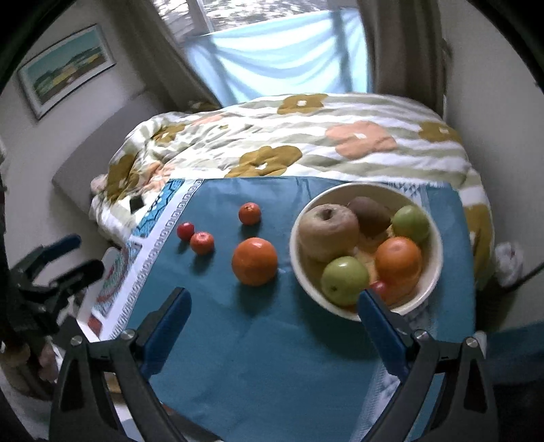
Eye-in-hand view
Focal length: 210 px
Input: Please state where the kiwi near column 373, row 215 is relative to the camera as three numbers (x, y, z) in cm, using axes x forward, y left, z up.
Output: [24.7, -13.0, 2.1]
